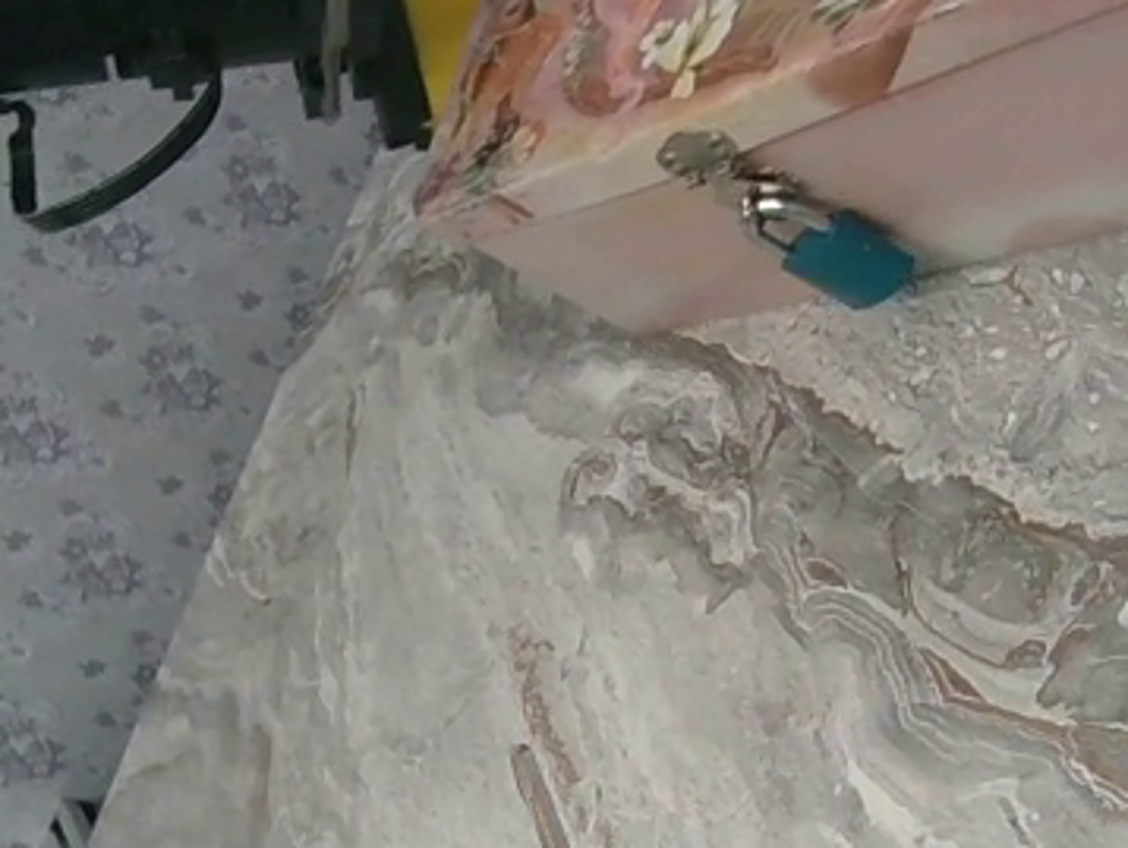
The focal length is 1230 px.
[request] In the real world, how wide is the small blue padlock, in cm? Reply in plain English.
[reply] The small blue padlock: about 1.9 centimetres.
[request] So how long's the small blue padlock, in cm? Reply in plain English.
[reply] around 4.7 centimetres
[request] Depth estimate for the small blue padlock, please. I need it in cm. Reply in plain English.
[reply] Approximately 29.8 centimetres.
